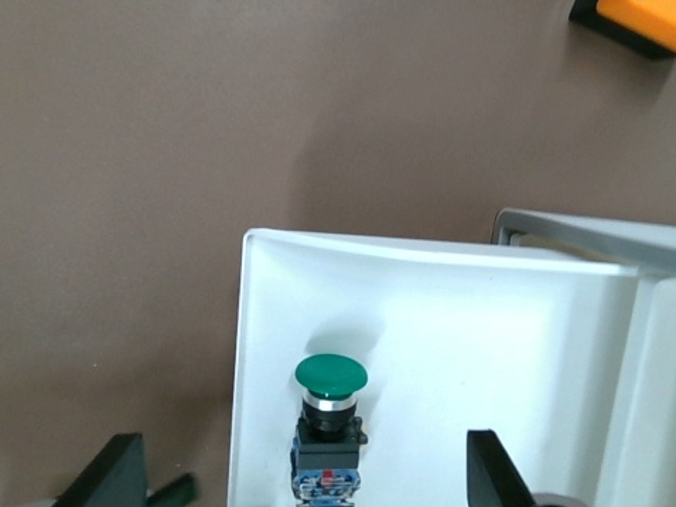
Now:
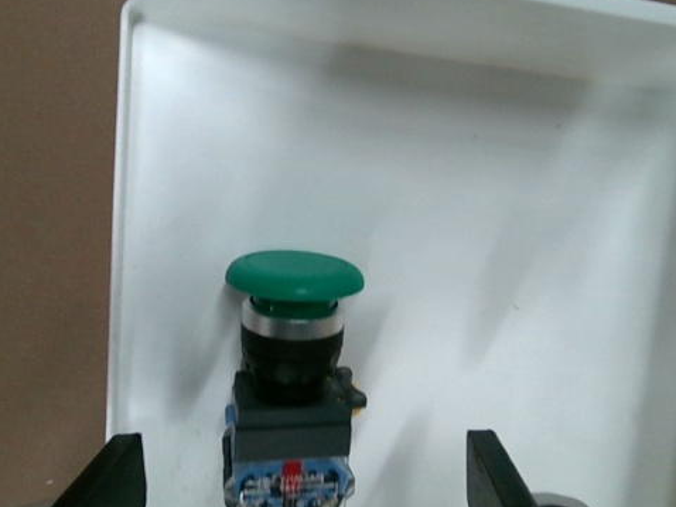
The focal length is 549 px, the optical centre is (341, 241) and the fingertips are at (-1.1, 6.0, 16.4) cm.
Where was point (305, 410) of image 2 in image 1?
[334, 445]
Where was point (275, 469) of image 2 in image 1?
[318, 473]
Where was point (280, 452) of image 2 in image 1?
[321, 465]
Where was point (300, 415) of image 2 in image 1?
[332, 447]
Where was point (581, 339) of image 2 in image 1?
[506, 402]
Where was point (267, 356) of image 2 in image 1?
[316, 417]
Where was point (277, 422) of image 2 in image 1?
[320, 450]
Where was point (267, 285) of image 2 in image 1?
[316, 384]
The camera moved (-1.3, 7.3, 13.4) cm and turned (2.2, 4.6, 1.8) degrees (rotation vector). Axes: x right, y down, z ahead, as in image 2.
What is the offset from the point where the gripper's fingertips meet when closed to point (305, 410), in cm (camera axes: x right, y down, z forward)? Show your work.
Same point in image 1: (334, 445)
Lens distortion: small
Without the rotation = (334, 445) rotated by (-2.2, -4.6, -1.8) degrees = (296, 471)
Disparity in y = 471 - 410 = 61 px
Pixels from centre = 471 - 241 = 230 px
Depth = (focal length × move down - pixels from centre × move ahead) / disparity = (549 × 7.3 - 230 × 13.4) / 61 = (4007.7 - 3082) / 61 = 925.7 / 61 = 15.2 cm
Right of the camera = (x - centre x) × depth / focal length = (305 - 341) × 15.2 / 549 = -1.0 cm
Down from the camera = (y - centre y) × depth / focal length = (410 - 241) × 15.2 / 549 = 4.7 cm
Offset = (right, down, depth) - fingertips = (-1.0, 4.7, 15.2) - (-1.1, 6.0, 16.4) = (0.1, -1.3, -1.2) cm
Is that point where the fingertips would close? maybe
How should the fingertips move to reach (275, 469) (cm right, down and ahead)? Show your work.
Same point in image 1: (318, 473)
Lens distortion: small, but the parallax is too slight for a reliable depth
Estimated depth ≈ 14.8 cm
Right of the camera = (x - centre x) × depth / focal length = (275 - 341) × 14.8 / 549 = -1.8 cm
Down from the camera = (y - centre y) × depth / focal length = (469 - 241) × 14.8 / 549 = 6.1 cm
Offset = (right, down, depth) - fingertips = (-1.8, 6.1, 14.8) - (-1.1, 6.0, 16.4) = (-0.7, 0.1, -1.6) cm
Is that point where the fingertips would close? yes
